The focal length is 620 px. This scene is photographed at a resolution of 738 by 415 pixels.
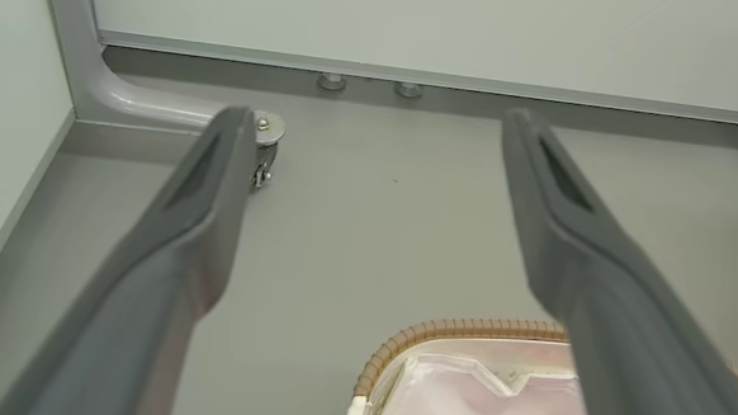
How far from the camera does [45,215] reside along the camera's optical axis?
2.075 ft

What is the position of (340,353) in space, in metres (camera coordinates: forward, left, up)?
(0.590, 0.024, -0.128)

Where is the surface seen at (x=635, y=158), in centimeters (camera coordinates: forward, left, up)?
(82.3, -35.8, 6.8)

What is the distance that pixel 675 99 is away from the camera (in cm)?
77.7

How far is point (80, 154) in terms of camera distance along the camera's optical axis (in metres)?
0.686

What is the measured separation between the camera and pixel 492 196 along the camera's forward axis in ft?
2.425

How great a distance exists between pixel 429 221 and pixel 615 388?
632 millimetres

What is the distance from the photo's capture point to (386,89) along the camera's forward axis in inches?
32.92

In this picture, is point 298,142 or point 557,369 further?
point 298,142

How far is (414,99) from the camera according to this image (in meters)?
0.835

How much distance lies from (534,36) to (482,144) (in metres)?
0.159

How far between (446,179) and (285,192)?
0.635 ft

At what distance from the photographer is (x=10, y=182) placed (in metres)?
0.512

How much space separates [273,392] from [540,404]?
0.722 ft

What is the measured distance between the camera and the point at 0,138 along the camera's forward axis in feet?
1.585

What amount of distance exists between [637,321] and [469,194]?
67.1 cm

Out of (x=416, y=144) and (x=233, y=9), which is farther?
(x=416, y=144)

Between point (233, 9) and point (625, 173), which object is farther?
point (625, 173)

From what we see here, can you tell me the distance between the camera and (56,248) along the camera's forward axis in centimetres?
61.2

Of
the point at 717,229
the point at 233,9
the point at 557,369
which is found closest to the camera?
the point at 557,369

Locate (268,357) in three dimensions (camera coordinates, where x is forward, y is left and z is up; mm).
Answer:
(577, 87, -129)

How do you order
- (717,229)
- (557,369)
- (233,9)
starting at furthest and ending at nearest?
(717,229) → (233,9) → (557,369)

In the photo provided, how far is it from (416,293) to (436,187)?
0.149m
